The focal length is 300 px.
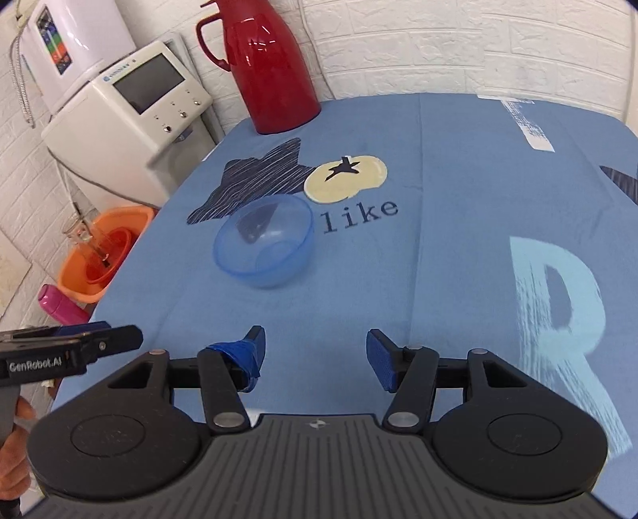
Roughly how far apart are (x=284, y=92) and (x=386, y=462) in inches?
21.39

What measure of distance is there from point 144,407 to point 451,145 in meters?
0.417

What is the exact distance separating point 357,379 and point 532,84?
1.929 feet

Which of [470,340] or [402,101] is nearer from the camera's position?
[470,340]

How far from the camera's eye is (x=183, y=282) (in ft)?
1.058

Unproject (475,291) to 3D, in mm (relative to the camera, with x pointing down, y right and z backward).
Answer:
(25, 128, -221)

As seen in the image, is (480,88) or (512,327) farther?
(480,88)

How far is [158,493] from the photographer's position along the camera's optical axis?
3.3cm

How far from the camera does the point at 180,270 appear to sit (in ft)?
1.112

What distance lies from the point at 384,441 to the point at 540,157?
410mm

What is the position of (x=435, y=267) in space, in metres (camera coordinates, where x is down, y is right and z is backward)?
(0.006, 0.101, -0.246)

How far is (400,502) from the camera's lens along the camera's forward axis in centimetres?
3.5

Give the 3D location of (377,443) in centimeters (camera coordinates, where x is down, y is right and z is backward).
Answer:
(3.6, 1.1, -5.0)

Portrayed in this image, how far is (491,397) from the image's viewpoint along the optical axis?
0.058 m

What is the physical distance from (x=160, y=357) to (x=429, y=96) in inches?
22.35

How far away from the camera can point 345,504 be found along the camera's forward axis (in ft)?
0.115

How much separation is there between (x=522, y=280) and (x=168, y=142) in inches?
23.97

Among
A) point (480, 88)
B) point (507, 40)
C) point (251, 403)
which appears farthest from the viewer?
point (480, 88)

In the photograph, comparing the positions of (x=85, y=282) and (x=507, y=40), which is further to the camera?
(x=85, y=282)

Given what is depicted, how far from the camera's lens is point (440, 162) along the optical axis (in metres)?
0.334

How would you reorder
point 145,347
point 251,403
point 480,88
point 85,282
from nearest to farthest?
point 251,403 < point 145,347 < point 480,88 < point 85,282

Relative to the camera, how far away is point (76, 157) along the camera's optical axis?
0.533 meters

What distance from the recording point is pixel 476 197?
28.4 cm
